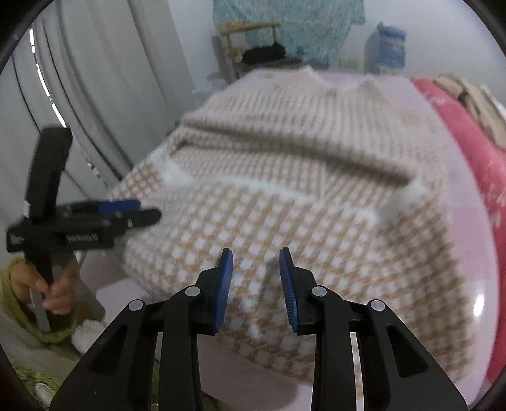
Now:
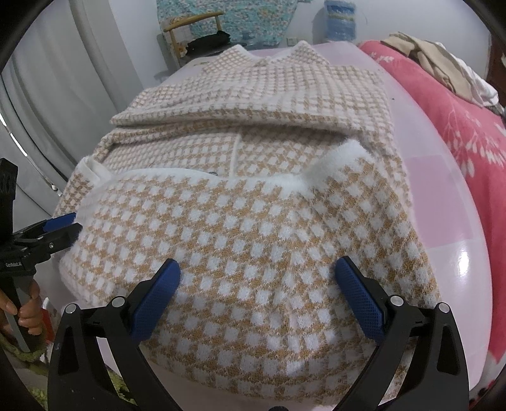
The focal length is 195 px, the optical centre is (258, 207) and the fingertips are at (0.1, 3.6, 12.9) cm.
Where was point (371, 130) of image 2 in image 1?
[430, 180]
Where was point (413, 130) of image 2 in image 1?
[459, 180]
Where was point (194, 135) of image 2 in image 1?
[280, 155]
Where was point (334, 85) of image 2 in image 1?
[401, 130]
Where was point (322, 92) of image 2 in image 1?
[392, 136]
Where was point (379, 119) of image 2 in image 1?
[436, 170]
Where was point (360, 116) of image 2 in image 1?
[423, 165]
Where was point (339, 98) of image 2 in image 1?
[406, 145]
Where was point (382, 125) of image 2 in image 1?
[438, 176]
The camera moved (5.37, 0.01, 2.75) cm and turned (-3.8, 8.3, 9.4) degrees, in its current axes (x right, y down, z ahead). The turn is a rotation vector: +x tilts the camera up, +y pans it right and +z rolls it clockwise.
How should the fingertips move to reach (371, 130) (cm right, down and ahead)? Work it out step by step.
Match in image 1: (430, 180)
Lens distortion: too large to triangulate
Depth ≈ 14.2 cm
Right of the camera ≈ 10.0 cm
Down from the camera ≈ -6.8 cm
From the fingertips = (right, down, depth) - fingertips = (10.0, -6.8, 14.2) - (0.1, 3.6, 12.9) = (9.9, -10.4, 1.3) cm
Between the fingers? no
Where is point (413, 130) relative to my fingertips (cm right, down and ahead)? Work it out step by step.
Match in image 1: (459, 180)
Lens distortion: too large to triangulate
Depth ≈ 16.2 cm
Right of the camera ≈ 18.4 cm
Down from the camera ≈ -9.1 cm
From the fingertips = (right, down, depth) - fingertips = (18.4, -9.1, 16.2) - (0.1, 3.6, 12.9) = (18.3, -12.7, 3.3) cm
Between the fingers? no
